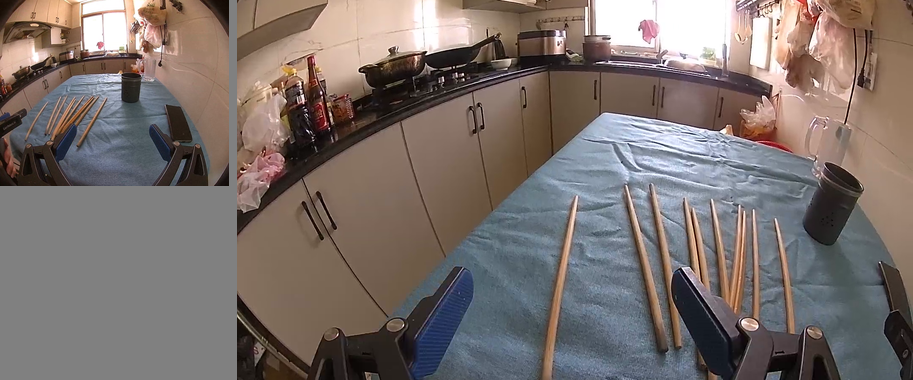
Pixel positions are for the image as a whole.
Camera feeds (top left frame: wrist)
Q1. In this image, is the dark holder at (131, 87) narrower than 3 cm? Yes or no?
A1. no

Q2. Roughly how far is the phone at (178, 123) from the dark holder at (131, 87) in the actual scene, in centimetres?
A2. about 20.2 cm

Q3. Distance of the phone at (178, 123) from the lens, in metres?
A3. about 0.207 m

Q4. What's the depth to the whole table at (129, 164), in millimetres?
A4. about 139 mm

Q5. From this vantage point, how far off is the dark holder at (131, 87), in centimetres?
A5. about 30.2 cm

